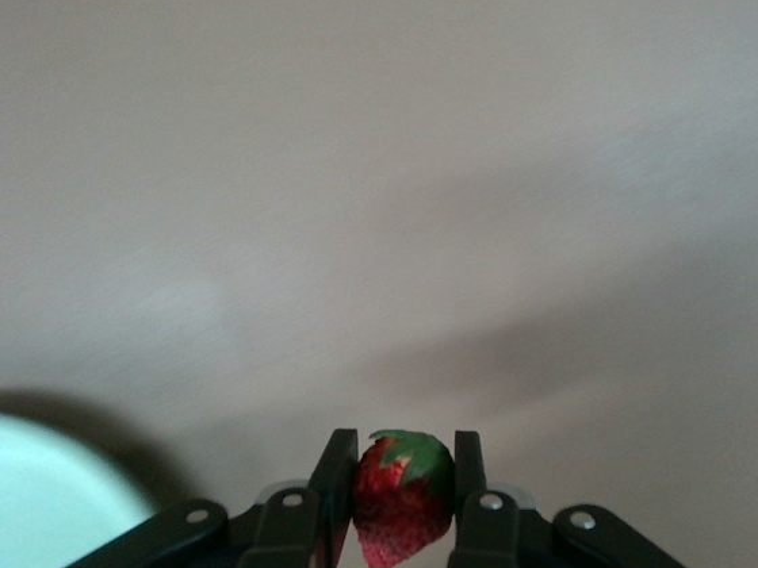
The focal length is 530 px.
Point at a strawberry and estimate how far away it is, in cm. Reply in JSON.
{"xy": [402, 497], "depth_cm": 13.3}
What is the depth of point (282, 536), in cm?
10.1
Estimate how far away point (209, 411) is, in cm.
25.1
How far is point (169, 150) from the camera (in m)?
0.243
